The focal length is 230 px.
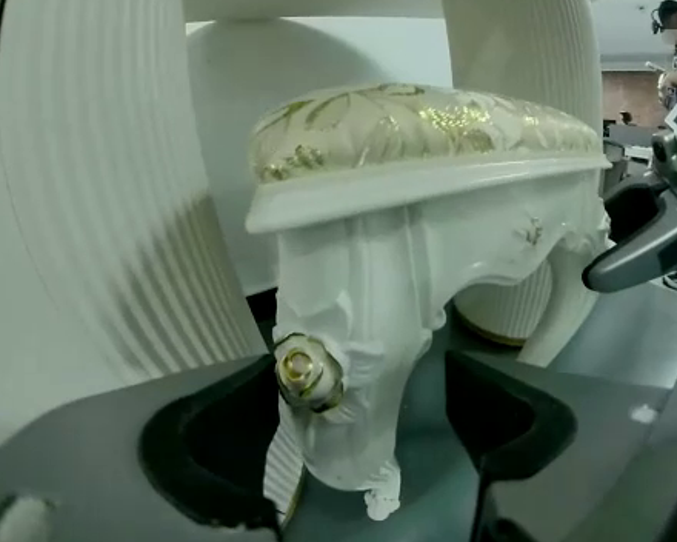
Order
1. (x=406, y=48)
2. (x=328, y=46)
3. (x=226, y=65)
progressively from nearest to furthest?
1. (x=226, y=65)
2. (x=328, y=46)
3. (x=406, y=48)

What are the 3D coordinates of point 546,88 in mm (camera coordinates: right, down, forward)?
(287, -249, 188)

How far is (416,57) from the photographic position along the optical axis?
491 mm

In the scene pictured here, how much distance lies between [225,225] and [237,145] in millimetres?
187

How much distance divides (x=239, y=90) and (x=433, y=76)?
57.0 centimetres

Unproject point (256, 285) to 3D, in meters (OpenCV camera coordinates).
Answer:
(-0.224, 0.042, 0.622)

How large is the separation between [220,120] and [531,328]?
773 millimetres

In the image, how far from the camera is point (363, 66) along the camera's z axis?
1.519ft

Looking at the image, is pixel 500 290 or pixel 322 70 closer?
pixel 500 290

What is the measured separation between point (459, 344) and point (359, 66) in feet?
2.340

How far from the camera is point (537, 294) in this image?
33.3cm

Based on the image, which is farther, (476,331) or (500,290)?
(476,331)

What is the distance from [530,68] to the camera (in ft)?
0.612

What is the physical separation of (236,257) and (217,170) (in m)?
0.217

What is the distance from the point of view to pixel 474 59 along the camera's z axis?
235 millimetres

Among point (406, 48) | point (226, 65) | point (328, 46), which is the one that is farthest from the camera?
point (406, 48)

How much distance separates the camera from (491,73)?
22.7 centimetres

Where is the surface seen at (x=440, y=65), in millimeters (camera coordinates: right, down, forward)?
(314, -648, 525)

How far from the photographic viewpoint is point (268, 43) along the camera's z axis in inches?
14.43

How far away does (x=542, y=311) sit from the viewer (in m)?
0.344

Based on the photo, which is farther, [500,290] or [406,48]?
[406,48]

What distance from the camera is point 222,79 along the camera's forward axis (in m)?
0.373

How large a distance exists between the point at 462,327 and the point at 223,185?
0.633 m
